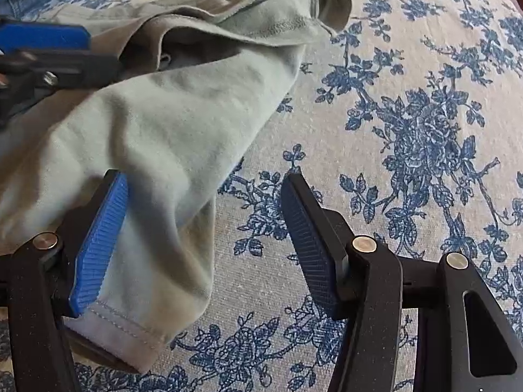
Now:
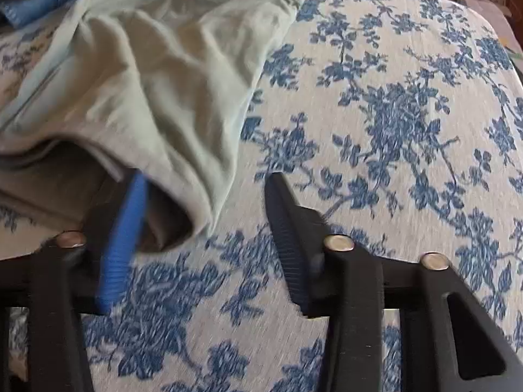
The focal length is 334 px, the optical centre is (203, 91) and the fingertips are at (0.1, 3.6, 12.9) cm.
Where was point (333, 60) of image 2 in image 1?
[335, 63]
